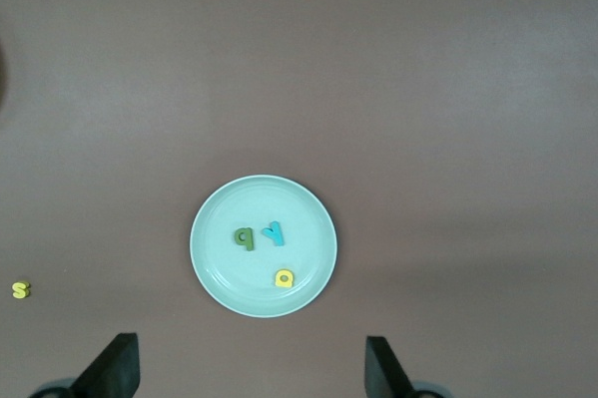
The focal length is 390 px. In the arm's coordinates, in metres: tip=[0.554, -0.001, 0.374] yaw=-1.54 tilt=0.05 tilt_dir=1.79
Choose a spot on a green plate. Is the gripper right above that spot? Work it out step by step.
Green plate: at (225, 277)
Spot straight below the gripper: (282, 213)
Error right in the picture ≈ -0.083 m
Error up in the picture ≈ -0.091 m
Picture right, in the arm's axes = (cos(yaw), sin(yaw)) = (cos(-1.54), sin(-1.54)) = (0.031, -1.000)
Picture up, in the arm's axes = (-sin(yaw), cos(yaw)) = (1.000, 0.031)
Move = error right · picture right + error up · picture up = -0.083 · (0.031, -1.000) + (-0.091) · (1.000, 0.031) = (-0.094, 0.080) m
Goal = tip + move = (0.554, -0.001) + (-0.094, 0.080) = (0.460, 0.079) m
Length of the move = √((-0.094)² + 0.080²) = 0.123 m
Lined up (within 0.02 m)? 0.123 ≥ 0.02, so no
